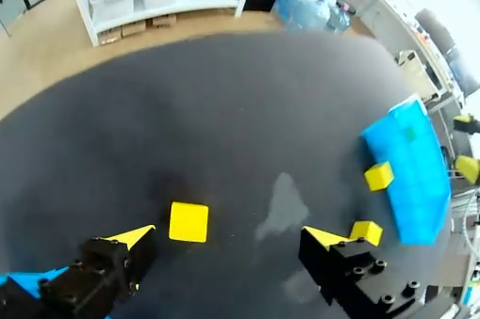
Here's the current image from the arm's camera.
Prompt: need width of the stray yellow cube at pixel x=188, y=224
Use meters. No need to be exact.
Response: It measures about 0.03m.

